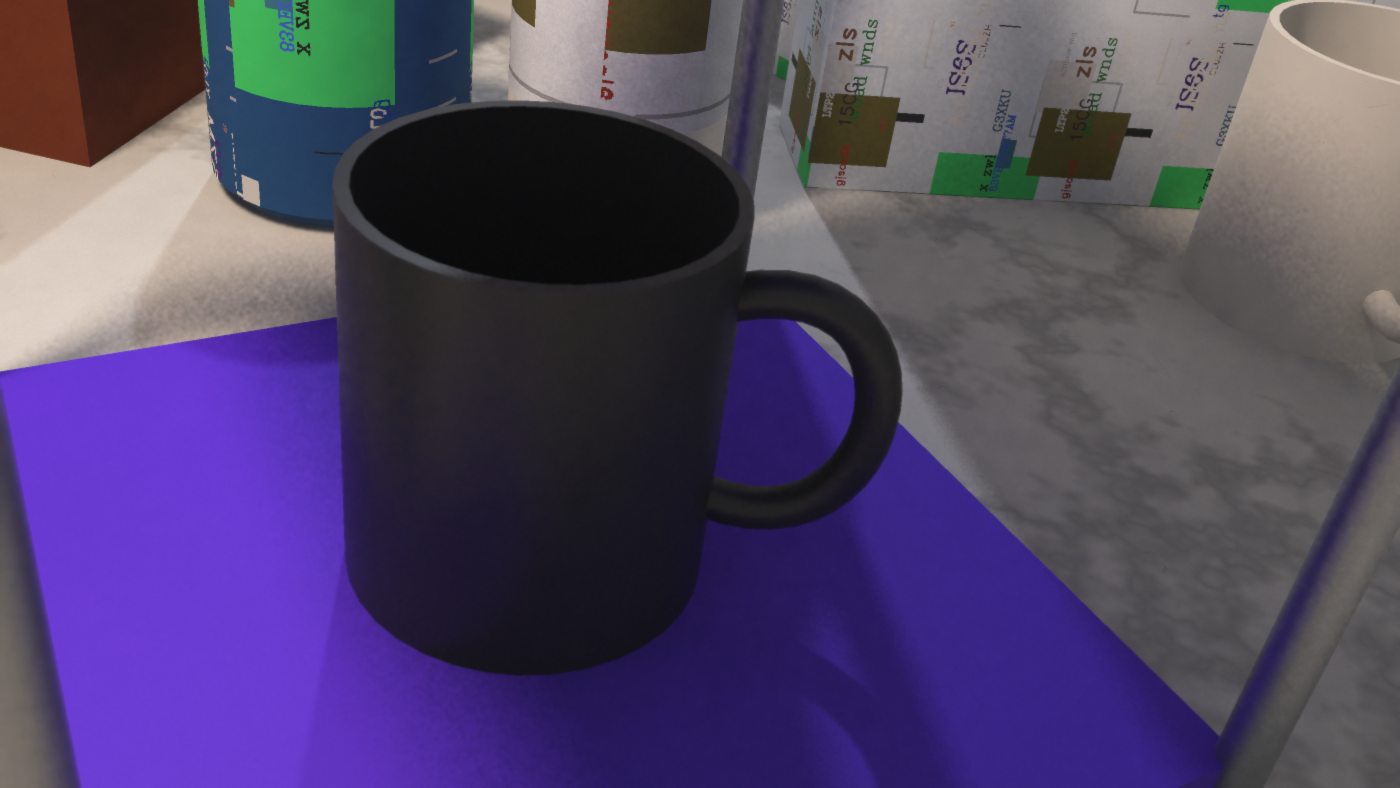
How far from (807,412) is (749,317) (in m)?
0.108

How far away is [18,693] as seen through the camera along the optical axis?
5.06 inches

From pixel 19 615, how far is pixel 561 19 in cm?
33.4

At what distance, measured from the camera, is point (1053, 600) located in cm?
33.2

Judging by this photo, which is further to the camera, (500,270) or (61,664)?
(500,270)

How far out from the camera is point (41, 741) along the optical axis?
134mm

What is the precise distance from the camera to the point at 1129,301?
1.572 feet

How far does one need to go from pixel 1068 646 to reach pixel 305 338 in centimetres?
21.6

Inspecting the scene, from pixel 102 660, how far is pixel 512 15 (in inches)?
9.94

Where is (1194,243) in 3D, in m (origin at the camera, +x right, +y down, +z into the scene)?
(0.172, -0.052, 0.488)

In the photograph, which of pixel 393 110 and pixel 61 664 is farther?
pixel 393 110

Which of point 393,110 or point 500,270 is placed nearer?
point 500,270

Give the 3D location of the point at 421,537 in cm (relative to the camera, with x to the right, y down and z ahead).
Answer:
(-5.5, 2.8, 27.6)

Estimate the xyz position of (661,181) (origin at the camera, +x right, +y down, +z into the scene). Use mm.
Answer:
(-8, -46, 306)

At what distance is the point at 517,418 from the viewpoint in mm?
255

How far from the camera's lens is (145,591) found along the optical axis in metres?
0.299

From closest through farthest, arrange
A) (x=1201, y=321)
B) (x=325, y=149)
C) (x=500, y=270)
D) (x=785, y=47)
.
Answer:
1. (x=500, y=270)
2. (x=325, y=149)
3. (x=1201, y=321)
4. (x=785, y=47)

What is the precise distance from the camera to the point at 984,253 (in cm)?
49.6

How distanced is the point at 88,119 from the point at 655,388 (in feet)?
0.965

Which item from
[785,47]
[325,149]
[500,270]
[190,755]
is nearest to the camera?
[190,755]

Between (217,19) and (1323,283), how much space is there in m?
0.355

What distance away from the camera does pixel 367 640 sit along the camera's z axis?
11.63 inches

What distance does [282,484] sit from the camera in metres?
0.334
